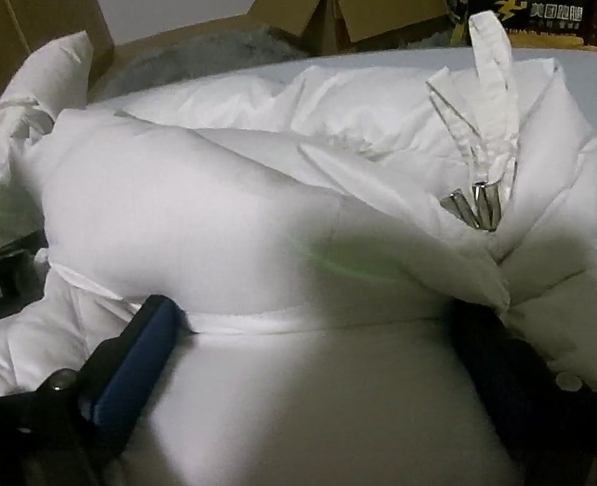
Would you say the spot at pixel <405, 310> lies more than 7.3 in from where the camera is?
No
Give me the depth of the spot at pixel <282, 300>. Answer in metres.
0.095
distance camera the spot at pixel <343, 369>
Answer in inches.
3.5
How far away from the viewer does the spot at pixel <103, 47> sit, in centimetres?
133.9
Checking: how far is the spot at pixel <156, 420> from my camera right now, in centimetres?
8.1
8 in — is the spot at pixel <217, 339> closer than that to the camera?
Yes
